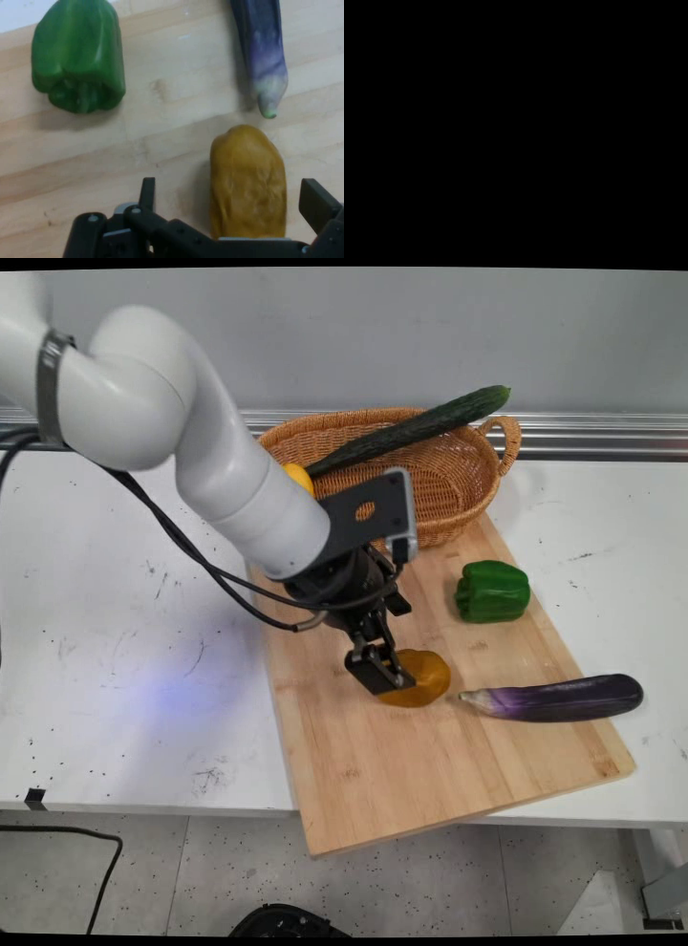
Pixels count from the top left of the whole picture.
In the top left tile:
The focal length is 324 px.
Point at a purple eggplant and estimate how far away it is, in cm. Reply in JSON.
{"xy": [260, 48], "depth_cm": 25.7}
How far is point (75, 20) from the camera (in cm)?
23.9
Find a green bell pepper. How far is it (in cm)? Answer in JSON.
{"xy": [78, 56], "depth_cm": 23.0}
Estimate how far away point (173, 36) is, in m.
0.30
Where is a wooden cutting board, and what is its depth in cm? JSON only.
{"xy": [161, 140], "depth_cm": 27.1}
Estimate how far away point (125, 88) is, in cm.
28.7
